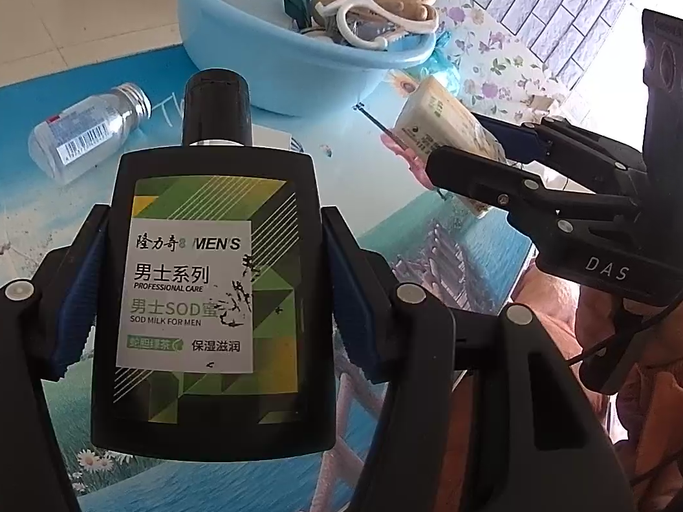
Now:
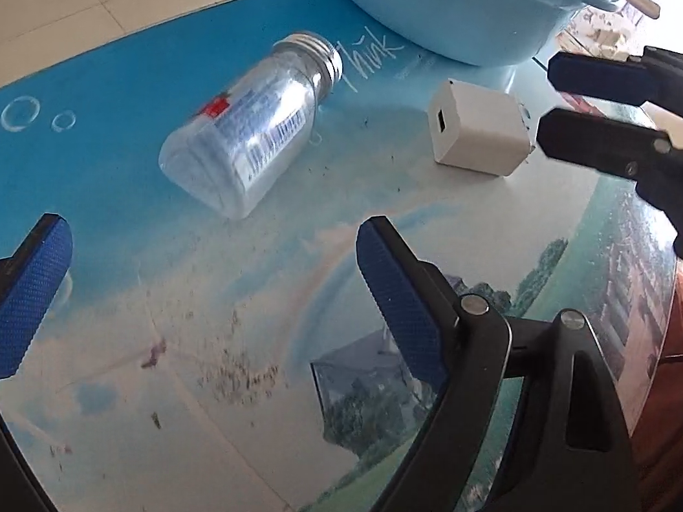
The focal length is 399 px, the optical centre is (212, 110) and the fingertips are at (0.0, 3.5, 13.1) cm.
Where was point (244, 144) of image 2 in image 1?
[65, 140]
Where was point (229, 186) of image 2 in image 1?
[55, 164]
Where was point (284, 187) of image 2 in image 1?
[98, 173]
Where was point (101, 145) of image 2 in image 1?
[2, 139]
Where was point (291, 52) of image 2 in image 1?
[112, 95]
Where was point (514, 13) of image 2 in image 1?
[310, 77]
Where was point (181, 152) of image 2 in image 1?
[33, 140]
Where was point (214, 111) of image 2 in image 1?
[50, 120]
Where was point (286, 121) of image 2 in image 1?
[95, 132]
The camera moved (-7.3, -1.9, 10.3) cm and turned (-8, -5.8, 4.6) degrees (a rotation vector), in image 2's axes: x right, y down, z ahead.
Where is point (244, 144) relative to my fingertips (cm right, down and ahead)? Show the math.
In image 1: (65, 140)
Lens distortion: too large to triangulate
Depth ≈ 12.6 cm
Right of the camera = (x - centre x) × depth / focal length = (244 - 212) × 12.6 / 399 = 1.0 cm
Down from the camera = (y - centre y) × depth / focal length = (144 - 110) × 12.6 / 399 = 1.1 cm
Offset = (right, down, depth) - fingertips = (1.0, 1.1, 12.6) - (0.0, 3.5, 13.1) = (1.0, -2.4, -0.5) cm
Between the fingers? no
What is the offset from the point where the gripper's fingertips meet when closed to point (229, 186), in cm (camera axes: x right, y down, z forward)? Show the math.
In image 1: (55, 164)
Lens distortion: too large to triangulate
Depth ≈ 12.5 cm
Right of the camera = (x - centre x) × depth / focal length = (229 - 212) × 12.5 / 399 = 0.5 cm
Down from the camera = (y - centre y) × depth / focal length = (186 - 110) × 12.5 / 399 = 2.4 cm
Offset = (right, down, depth) - fingertips = (0.5, 2.4, 12.5) - (0.0, 3.5, 13.1) = (0.5, -1.1, -0.6) cm
Between the fingers? maybe
